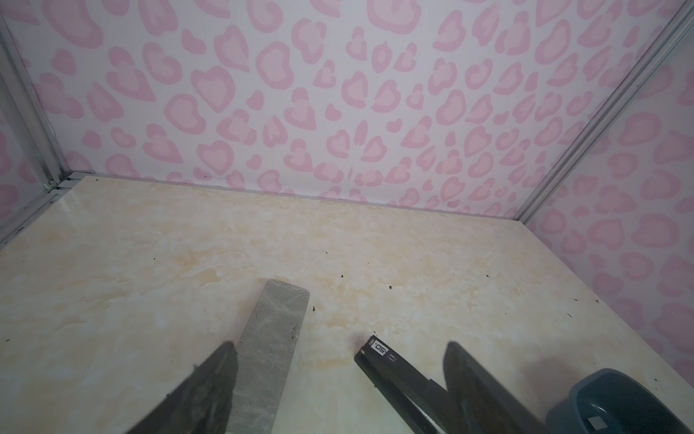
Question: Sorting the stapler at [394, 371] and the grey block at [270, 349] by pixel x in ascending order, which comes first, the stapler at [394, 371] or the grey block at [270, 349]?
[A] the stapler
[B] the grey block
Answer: [B] the grey block

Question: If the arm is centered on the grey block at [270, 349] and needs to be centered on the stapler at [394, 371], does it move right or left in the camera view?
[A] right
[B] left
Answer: [A] right

